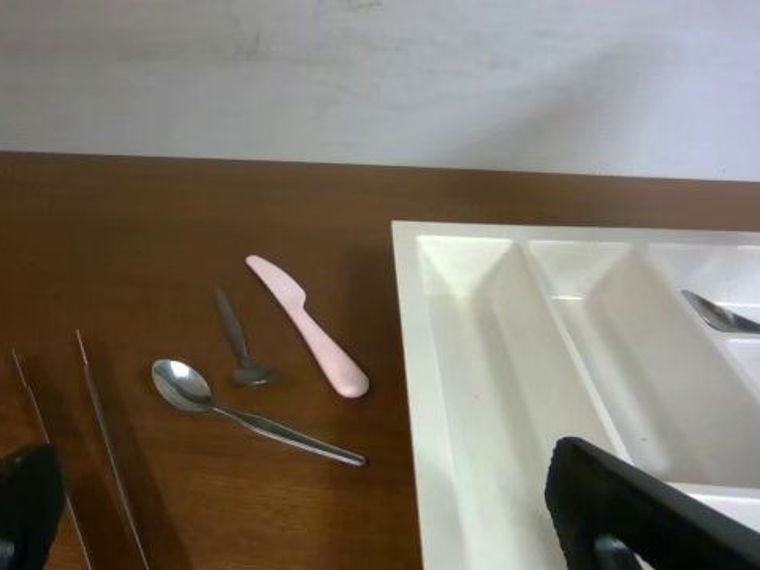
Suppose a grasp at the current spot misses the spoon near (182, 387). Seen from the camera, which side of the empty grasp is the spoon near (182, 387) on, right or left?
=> Left
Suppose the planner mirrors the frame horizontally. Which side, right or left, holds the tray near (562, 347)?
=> Left
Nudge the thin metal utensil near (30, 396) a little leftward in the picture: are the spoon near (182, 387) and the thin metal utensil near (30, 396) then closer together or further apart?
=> Further apart
